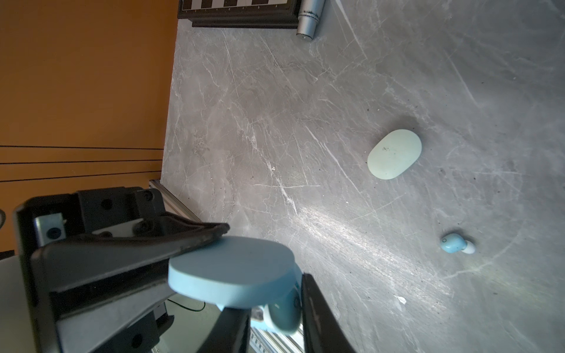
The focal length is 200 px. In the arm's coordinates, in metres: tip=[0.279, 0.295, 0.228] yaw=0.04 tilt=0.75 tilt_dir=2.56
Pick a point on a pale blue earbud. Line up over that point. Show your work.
Pale blue earbud: at (284, 315)
Spot straight below the gripper: (369, 203)
Error right in the picture ≈ 0.001 m
Error up in the picture ≈ -0.018 m
Picture right, in the arm's axes = (cos(yaw), sin(yaw)) = (cos(0.04), sin(0.04)) = (0.999, 0.040)
Picture up, in the arm's axes = (-sin(yaw), cos(yaw)) = (-0.040, 0.999)
Move = error right * picture right + error up * picture up = 0.001 * (0.999, 0.040) + (-0.018) * (-0.040, 0.999) = (0.002, -0.018) m
Goal = tip + move = (0.279, 0.295) + (0.002, -0.018) = (0.281, 0.277) m
Length of the move = sqrt(0.002^2 + (-0.018)^2) = 0.018 m
Lined up before the move (within 0.02 m)? 0.018 < 0.02, so yes
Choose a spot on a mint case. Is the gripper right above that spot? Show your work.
Mint case: at (394, 154)
Spot straight below the gripper: (369, 203)
Error right in the picture ≈ 0.029 m
Error up in the picture ≈ 0.061 m
Picture right, in the arm's axes = (cos(yaw), sin(yaw)) = (cos(0.04), sin(0.04)) = (0.999, 0.040)
Picture up, in the arm's axes = (-sin(yaw), cos(yaw)) = (-0.040, 0.999)
Move = error right * picture right + error up * picture up = 0.029 * (0.999, 0.040) + 0.061 * (-0.040, 0.999) = (0.027, 0.062) m
Goal = tip + move = (0.279, 0.295) + (0.027, 0.062) = (0.306, 0.357) m
Length of the move = sqrt(0.027^2 + 0.062^2) = 0.068 m
Lined up (within 0.02 m)? 0.068 >= 0.02, so no
